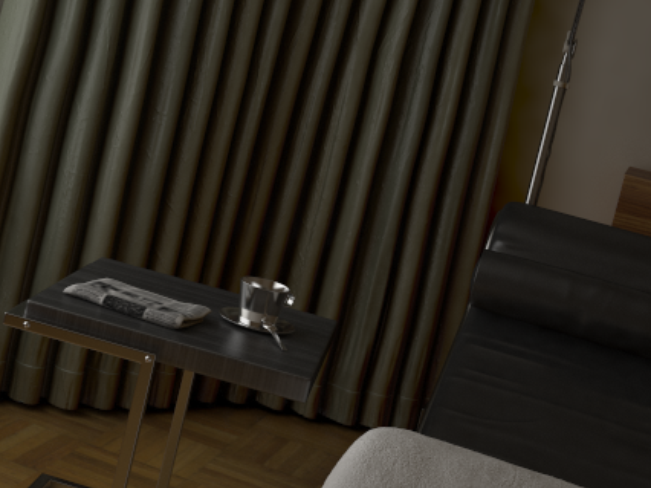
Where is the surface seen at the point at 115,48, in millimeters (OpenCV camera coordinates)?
(-513, -476, 3245)

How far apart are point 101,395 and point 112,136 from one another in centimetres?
66

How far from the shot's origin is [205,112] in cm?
342

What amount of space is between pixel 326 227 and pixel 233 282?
0.99 feet

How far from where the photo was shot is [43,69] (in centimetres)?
322

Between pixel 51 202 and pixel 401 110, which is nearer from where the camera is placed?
pixel 51 202

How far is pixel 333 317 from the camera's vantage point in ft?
12.5

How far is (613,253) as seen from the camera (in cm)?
309

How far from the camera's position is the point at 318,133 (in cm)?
375

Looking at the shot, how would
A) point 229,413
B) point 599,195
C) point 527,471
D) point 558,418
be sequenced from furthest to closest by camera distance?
point 599,195, point 229,413, point 558,418, point 527,471

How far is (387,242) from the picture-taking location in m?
3.81

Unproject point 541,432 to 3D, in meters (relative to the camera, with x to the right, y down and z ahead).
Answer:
(0.43, 0.37, 2.81)

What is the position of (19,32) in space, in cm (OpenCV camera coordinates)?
(-73, -50, 315)

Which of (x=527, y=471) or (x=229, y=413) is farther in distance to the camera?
(x=229, y=413)

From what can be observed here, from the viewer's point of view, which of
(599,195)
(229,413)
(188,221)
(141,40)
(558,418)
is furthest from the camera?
(599,195)

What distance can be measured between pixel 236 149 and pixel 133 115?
356 millimetres

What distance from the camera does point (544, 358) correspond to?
2972mm

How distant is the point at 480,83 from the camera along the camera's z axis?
3827 mm

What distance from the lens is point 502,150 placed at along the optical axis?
3915 mm

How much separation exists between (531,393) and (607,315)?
0.23m

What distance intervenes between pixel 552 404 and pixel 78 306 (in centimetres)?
104

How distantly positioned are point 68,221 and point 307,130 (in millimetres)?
736

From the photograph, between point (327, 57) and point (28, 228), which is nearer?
point (28, 228)
